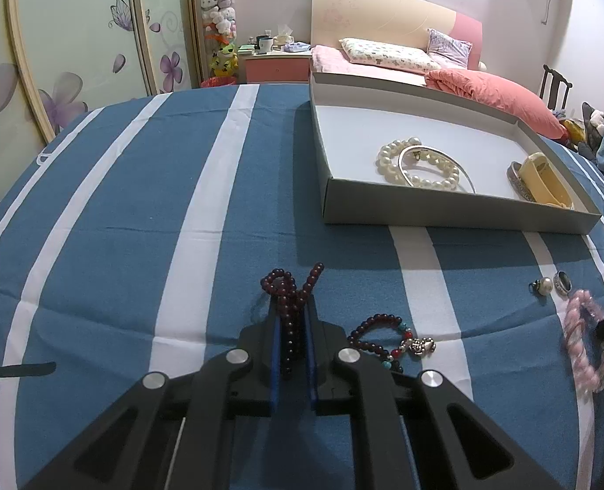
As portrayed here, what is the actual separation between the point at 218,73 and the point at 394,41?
136.0cm

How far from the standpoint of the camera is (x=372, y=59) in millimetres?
1354

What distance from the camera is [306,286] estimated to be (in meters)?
0.13

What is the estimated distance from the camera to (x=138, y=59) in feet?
3.00

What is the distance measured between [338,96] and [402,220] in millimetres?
192

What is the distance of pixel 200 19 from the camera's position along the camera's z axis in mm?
1320

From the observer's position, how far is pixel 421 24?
1.40 metres

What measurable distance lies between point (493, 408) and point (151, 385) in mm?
154

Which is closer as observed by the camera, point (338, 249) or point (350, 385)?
point (350, 385)

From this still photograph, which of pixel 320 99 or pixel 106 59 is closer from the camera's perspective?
pixel 320 99

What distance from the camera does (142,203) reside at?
0.17 metres

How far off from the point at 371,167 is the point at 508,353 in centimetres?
16.6

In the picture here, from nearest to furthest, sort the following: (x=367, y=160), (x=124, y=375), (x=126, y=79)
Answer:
(x=124, y=375) → (x=367, y=160) → (x=126, y=79)

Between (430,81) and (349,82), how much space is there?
53.60 inches

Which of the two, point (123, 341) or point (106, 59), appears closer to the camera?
point (123, 341)

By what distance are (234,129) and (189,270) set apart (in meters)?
0.16

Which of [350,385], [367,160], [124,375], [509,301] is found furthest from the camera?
[367,160]

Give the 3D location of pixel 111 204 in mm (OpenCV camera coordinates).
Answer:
(-148, -31, 170)

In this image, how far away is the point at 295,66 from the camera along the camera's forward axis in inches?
59.42

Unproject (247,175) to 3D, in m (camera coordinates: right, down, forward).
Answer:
(-0.040, -0.052, 0.192)

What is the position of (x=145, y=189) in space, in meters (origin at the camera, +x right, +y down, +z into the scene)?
(-0.121, -0.043, 0.181)

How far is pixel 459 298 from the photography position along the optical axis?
0.446ft

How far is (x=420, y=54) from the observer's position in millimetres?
1436
